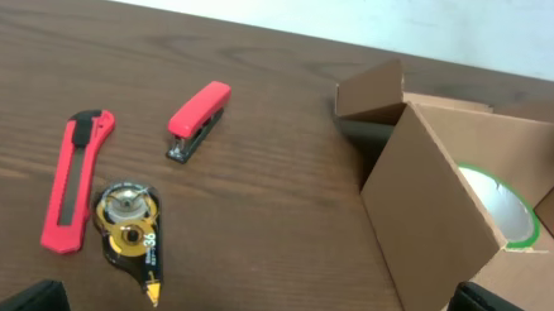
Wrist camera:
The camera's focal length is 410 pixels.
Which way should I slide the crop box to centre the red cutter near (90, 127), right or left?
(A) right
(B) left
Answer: B
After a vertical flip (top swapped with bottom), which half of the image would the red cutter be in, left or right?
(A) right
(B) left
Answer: B
